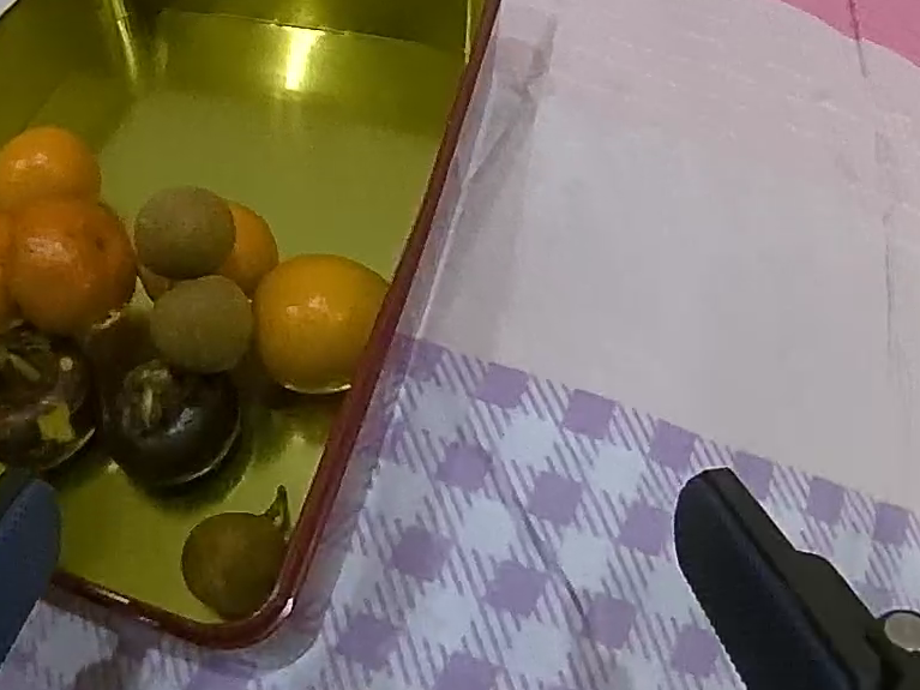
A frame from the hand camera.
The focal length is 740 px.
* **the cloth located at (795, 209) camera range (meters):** 0.236
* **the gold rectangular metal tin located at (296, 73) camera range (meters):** 0.283
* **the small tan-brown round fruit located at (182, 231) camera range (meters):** 0.174
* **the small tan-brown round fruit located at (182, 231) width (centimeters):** 2.6
